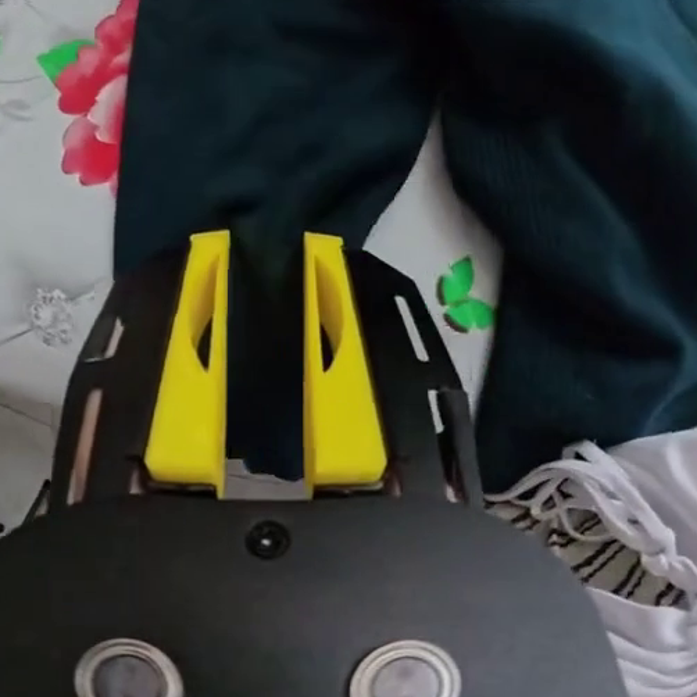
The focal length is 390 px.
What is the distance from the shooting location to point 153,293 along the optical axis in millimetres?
89

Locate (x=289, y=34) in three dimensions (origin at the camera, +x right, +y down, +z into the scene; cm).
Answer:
(-2.3, -14.3, 13.9)

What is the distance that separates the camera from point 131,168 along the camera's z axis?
0.145 meters

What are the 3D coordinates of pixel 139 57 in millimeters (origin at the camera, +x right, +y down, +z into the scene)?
(-98, -135, 132)

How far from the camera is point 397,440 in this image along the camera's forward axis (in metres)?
0.076

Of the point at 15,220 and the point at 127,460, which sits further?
the point at 15,220

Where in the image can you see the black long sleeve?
(494, 15)

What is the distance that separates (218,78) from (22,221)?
4.94 inches

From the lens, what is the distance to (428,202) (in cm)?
16.6

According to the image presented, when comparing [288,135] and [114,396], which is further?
[288,135]

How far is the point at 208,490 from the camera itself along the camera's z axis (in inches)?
2.65

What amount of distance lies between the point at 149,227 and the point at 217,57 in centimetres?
8.8

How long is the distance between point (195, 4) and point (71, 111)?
8.4 centimetres

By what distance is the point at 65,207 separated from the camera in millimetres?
146

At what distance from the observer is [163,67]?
0.445ft

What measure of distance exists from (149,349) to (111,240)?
0.361ft

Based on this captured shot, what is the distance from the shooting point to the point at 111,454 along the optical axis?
0.063m
